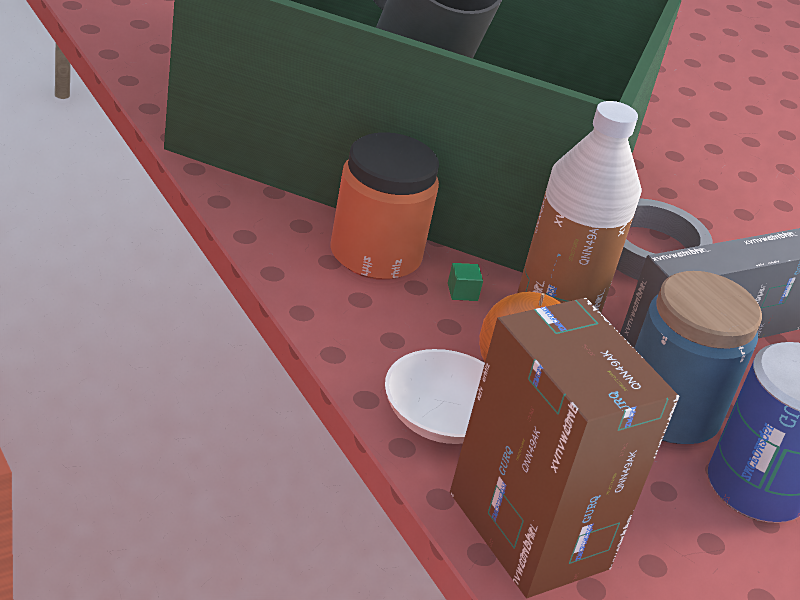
From where the picture was taken, point column 590, row 511 is about 82 cm away.
In the real scene, point column 12, row 190 and the bottle near column 586, row 213 are separated by 150 cm, point to point.
The distance between the lens and the box near column 559, row 443 is 78 cm.
Looking through the camera, the bottle near column 586, row 213 is about 98 cm away.
From the viewpoint, the jar near column 385, row 205 is farther than point column 553, row 365 by approximately 25 cm.
Comparing point column 723, row 356 with point column 759, row 345, the nearer to the camera is point column 723, row 356.
Measured point to point, the box near column 559, row 443 and point column 694, row 258 are 31 cm apart.
From where the picture was taken, point column 227, row 407 is about 193 cm away.
